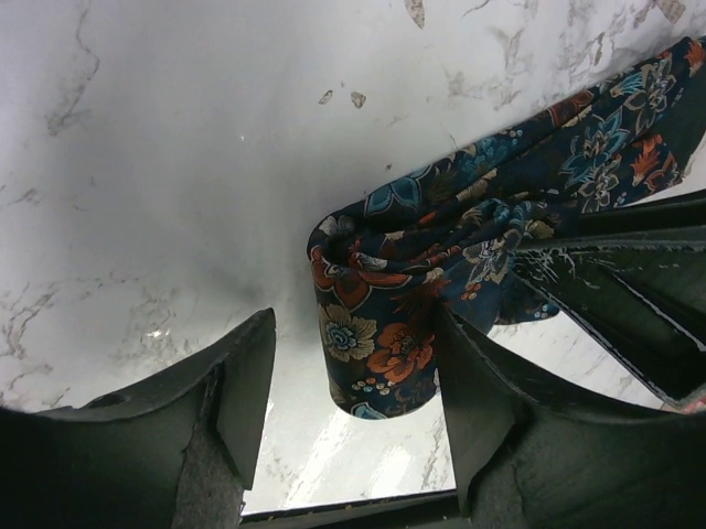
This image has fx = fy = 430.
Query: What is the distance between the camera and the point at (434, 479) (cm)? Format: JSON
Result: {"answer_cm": 28.4}
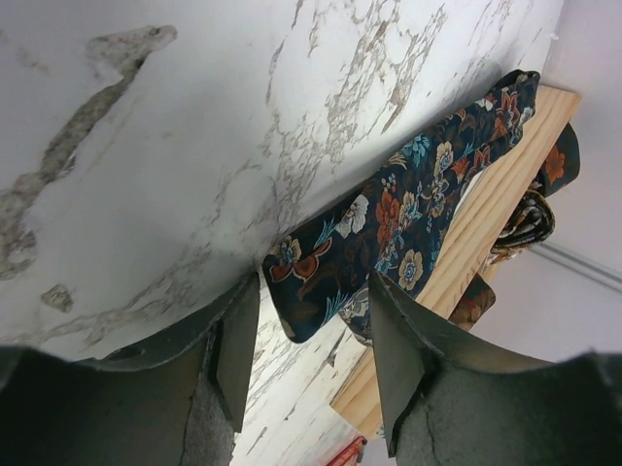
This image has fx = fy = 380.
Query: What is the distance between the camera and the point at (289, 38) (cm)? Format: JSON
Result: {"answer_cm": 10.7}
